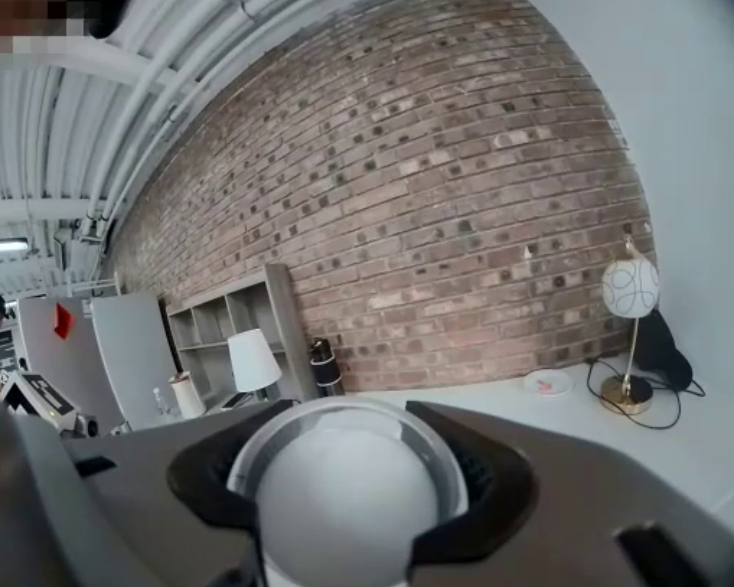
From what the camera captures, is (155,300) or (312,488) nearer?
(312,488)

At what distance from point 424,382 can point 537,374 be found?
38.7cm

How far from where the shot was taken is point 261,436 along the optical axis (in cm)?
7.1

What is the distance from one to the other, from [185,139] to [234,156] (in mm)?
684

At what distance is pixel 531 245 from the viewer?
0.592 m

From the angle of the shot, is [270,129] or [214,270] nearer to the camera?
[270,129]

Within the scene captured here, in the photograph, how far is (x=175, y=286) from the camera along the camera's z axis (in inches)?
47.50

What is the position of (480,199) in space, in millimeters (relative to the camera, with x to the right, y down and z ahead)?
(359, -291, 621)

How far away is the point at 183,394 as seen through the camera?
0.784 metres

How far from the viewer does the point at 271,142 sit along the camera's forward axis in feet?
2.680

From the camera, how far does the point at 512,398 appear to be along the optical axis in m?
0.557

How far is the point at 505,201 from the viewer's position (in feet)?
1.963

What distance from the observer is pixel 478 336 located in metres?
0.679

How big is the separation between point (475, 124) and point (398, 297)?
0.640m

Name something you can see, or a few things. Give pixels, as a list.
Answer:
- cup (349,509)

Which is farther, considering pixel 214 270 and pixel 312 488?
pixel 214 270

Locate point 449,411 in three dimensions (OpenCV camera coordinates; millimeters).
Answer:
(35, 49, 82)

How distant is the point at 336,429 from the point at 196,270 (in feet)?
4.724
